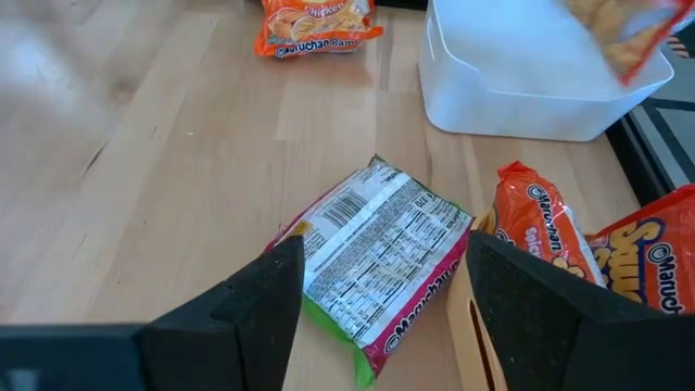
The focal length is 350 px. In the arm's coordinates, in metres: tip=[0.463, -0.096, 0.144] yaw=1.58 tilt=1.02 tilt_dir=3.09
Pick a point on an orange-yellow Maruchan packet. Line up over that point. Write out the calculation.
Orange-yellow Maruchan packet: at (310, 26)
Spot straight below the gripper: (342, 361)
Offset right in the picture ≈ -0.041 m
Offset up in the picture ≈ 0.316 m
Picture right, in the arm's axes = (cos(yaw), sin(yaw)) = (cos(1.58), sin(1.58)) = (-0.009, 1.000)
Picture up, in the arm's axes = (-sin(yaw), cos(yaw)) = (-1.000, -0.009)
Move = offset right * picture right + offset up * picture up = -0.041 * (-0.009, 1.000) + 0.316 * (-1.000, -0.009) = (-0.316, -0.044) m
New position = tip + move = (0.463, -0.096) + (-0.316, -0.044) = (0.147, -0.140) m
Length of the move = sqrt((-0.316)^2 + (-0.044)^2) = 0.319 m
Lined up to begin with (within 0.02 m)? 0.319 >= 0.02, so no
